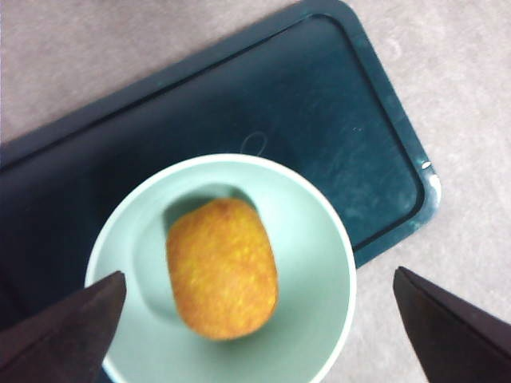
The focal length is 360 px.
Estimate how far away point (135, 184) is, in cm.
21.6
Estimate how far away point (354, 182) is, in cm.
24.0
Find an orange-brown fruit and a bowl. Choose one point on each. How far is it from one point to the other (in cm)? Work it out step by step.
Orange-brown fruit: pixel (220, 261), depth ≈ 17.6 cm
Bowl: pixel (295, 349), depth ≈ 18.8 cm
Difference in the image plane ≈ 6.1 cm
Depth difference = 18.8 - 17.6 = 1.2 cm
Straight-line distance = √(difference in the image plane² + depth difference²) = √(6.1² + 1.2²) = 6.2 cm
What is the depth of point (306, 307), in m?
0.198
